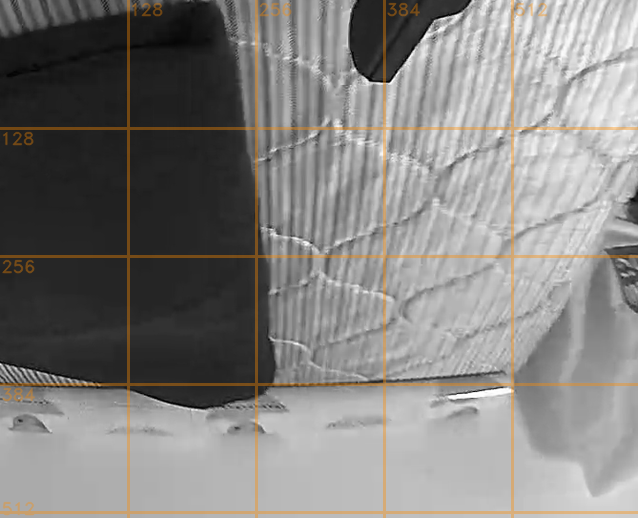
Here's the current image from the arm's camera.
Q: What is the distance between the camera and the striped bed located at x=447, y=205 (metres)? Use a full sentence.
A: In camera coordinates, the striped bed located at x=447, y=205 has a depth of 0.415m.
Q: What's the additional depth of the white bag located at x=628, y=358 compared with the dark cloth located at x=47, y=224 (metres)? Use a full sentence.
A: Measured from the camera, the white bag located at x=628, y=358 sits behind the dark cloth located at x=47, y=224 by 0.285m.
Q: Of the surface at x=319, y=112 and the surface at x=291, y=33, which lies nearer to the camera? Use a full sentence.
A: From the camera's viewpoint, the closer of the surface at x=319, y=112 and the surface at x=291, y=33 is the surface at x=291, y=33.
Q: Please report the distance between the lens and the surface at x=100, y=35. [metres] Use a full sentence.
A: In this image, the depth of the surface at x=100, y=35 is roughly 0.254m.
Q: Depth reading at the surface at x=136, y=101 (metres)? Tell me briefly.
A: The depth of the surface at x=136, y=101 is 0.245m.
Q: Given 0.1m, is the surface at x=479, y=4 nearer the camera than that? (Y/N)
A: N
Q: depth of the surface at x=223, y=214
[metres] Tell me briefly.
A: The depth at the surface at x=223, y=214 is 0.312m.
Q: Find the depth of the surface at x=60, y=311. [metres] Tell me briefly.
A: The surface at x=60, y=311 is at a depth of 0.342m.
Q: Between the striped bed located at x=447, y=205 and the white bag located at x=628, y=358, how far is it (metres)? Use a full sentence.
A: A straight line from the white bag located at x=628, y=358 to the striped bed located at x=447, y=205 would be 0.331m long.
